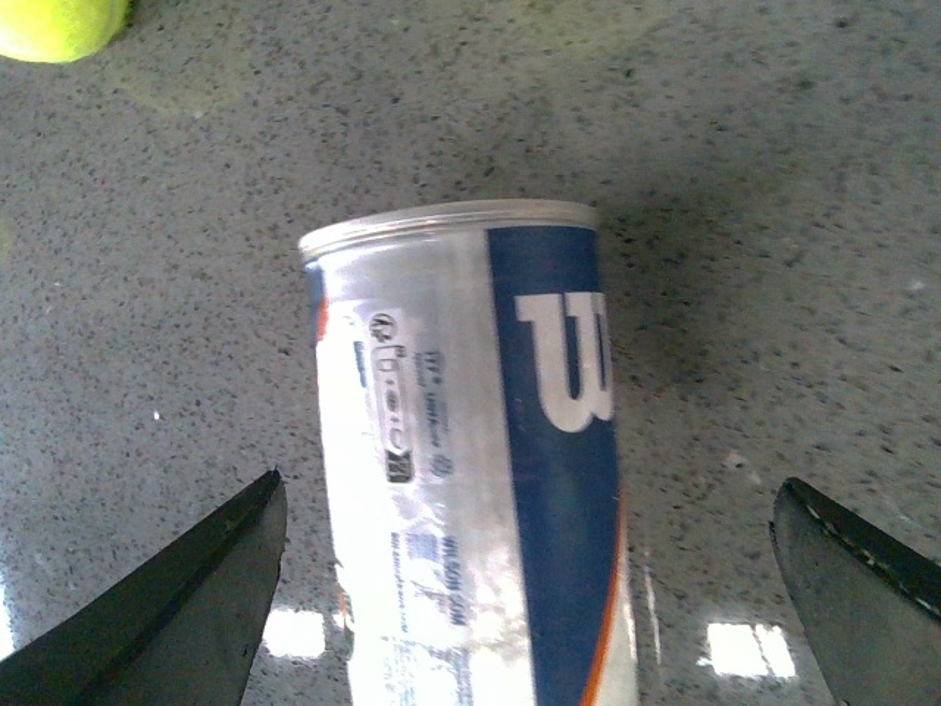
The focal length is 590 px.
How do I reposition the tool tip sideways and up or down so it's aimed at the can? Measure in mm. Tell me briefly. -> Roughly 9 mm left and 10 mm up.
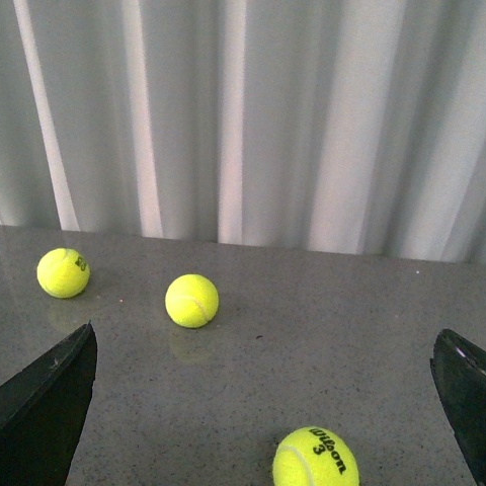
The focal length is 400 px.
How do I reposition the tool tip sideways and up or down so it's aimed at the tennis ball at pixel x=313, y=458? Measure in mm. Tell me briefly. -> Roughly 58 mm right and 219 mm down.
